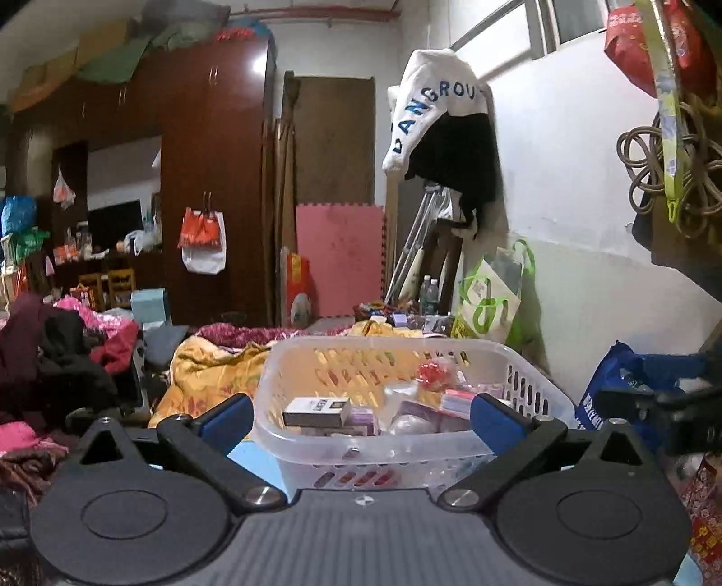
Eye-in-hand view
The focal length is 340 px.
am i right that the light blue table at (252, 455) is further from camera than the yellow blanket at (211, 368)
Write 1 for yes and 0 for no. 0
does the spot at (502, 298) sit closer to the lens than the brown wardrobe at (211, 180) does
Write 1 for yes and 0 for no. 1
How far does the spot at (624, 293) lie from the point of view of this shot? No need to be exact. It's roughly 65cm from the lens.
